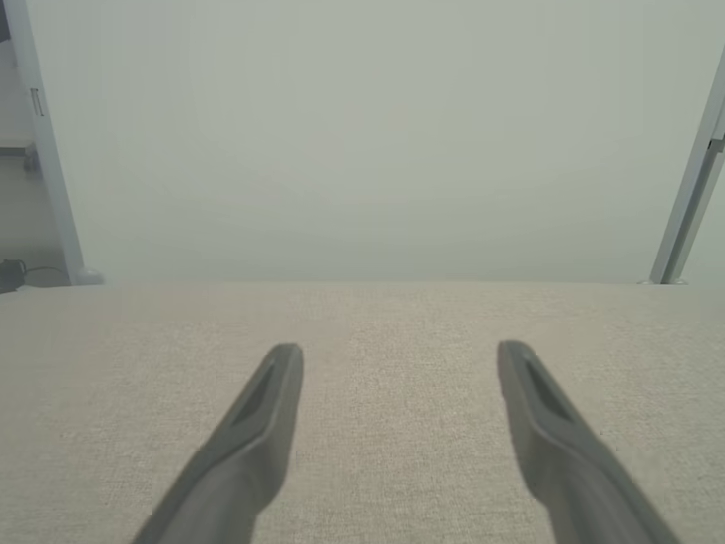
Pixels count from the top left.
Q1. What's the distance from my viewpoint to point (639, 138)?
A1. 77.0 cm

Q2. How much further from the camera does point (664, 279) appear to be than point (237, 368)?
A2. 52.0 cm

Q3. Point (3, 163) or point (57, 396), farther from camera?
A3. point (3, 163)

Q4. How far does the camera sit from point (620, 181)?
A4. 79.5 cm

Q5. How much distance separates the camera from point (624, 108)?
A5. 75.3 cm

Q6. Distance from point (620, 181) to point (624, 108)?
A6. 11.5 cm

